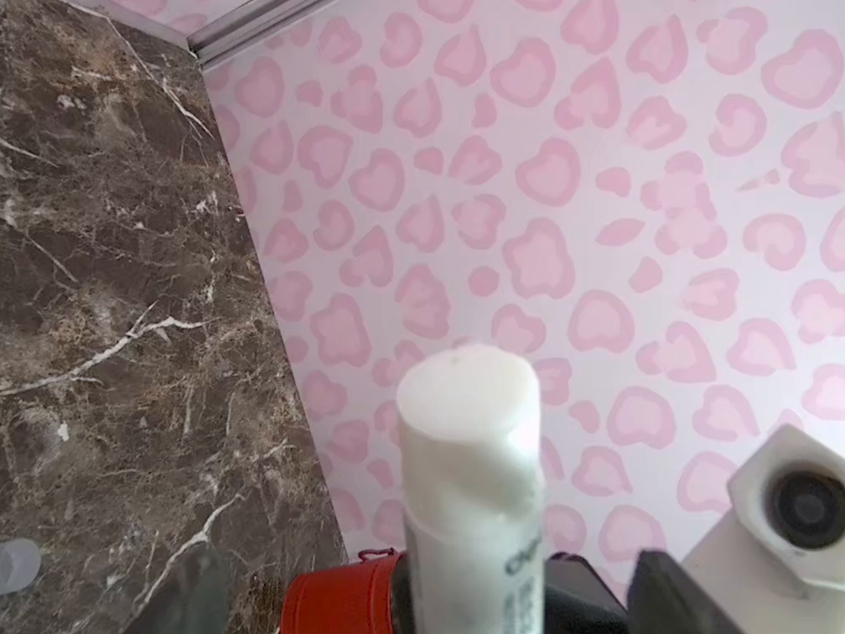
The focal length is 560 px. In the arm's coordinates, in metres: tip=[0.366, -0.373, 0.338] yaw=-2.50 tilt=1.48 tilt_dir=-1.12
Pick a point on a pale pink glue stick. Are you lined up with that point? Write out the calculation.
Pale pink glue stick: at (472, 395)
Where the gripper would land if it went straight down: (420, 585)
Offset right in the image ≈ -0.020 m (measured parallel to the ground, though from here the point appears right of the landing spot)
Offset up in the image ≈ 0.016 m
Image right, in the arm's axes = (cos(yaw), sin(yaw)) = (cos(-2.50), sin(-2.50)) = (-0.801, -0.598)
Image up, in the arm's axes = (-sin(yaw), cos(yaw)) = (0.598, -0.801)
Move = offset right × image right + offset up × image up = -0.020 × (-0.801, -0.598) + 0.016 × (0.598, -0.801) = (0.026, -0.001) m
Goal = tip + move = (0.366, -0.373) + (0.026, -0.001) = (0.392, -0.374) m
Length of the move = √(0.026² + (-0.001)²) = 0.026 m
Lined up (within 0.02 m)? 0.026 ≥ 0.02, so no
